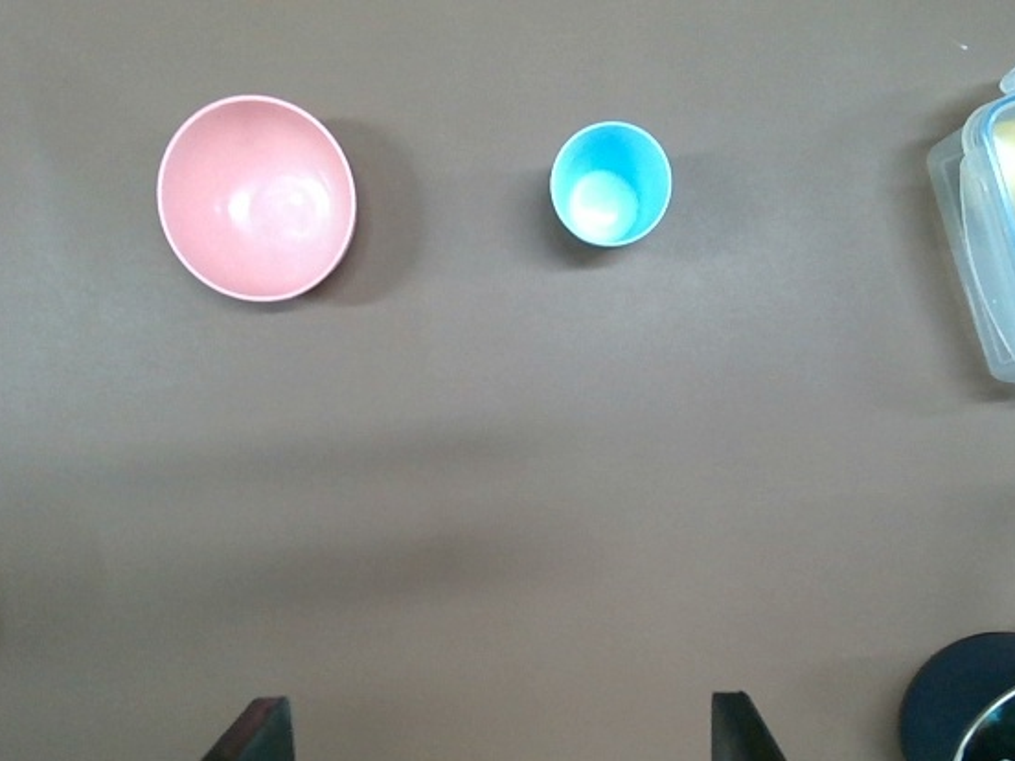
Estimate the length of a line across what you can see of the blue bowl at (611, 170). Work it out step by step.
True size ≈ 8.7 cm
Opposite edges: (610, 122), (610, 245)
Size in the image = 245 - 122 = 123 px
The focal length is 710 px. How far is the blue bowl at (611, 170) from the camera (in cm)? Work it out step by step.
Depth = focal length × true size / size in the image = 710 × 8.7 / 123 = 50.2 cm
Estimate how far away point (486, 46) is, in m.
0.52
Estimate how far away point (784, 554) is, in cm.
56.8
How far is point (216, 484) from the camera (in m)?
0.56
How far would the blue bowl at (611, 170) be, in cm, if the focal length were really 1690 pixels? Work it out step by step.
Depth = focal length × true size / size in the image = 1690 × 8.7 / 123 = 119.5 cm
